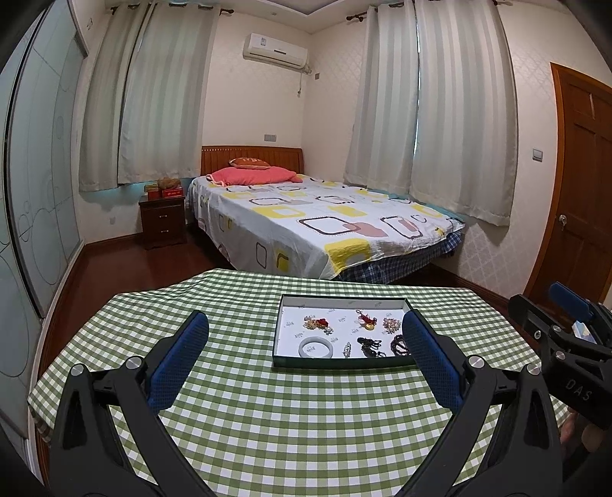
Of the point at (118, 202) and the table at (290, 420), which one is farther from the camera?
The point at (118, 202)
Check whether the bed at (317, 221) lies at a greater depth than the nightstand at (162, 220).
No
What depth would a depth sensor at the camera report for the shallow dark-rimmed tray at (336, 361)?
1.3 feet
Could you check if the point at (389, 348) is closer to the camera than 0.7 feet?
No
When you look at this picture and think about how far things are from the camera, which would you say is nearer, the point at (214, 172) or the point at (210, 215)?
The point at (210, 215)
